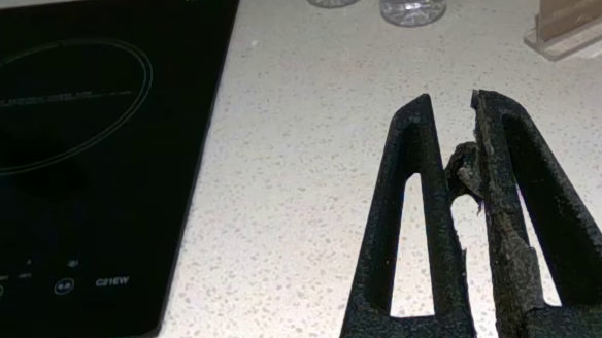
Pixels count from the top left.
Prompt: Find the difference in distance from the camera, pixel <133, 178> versus pixel <321, 279>. In metres, please. Digits only.
Response: 0.098

Prompt: Estimate how far pixel <249, 47> lies from pixel <125, 124> in the physical scene. In metres, please. Digits only.
Response: 0.138

Prompt: Looking at this photo, what's the depth of pixel <72, 3>, in metres? Digits only.
Response: 0.756

Prompt: What's the spatial distance between pixel <84, 93> and pixel <321, 279>, in metres? Digits only.
Response: 0.311

Prompt: Please tell me the depth of pixel <249, 47> as seen from the camera. In metres, please. Digits only.
Response: 0.648

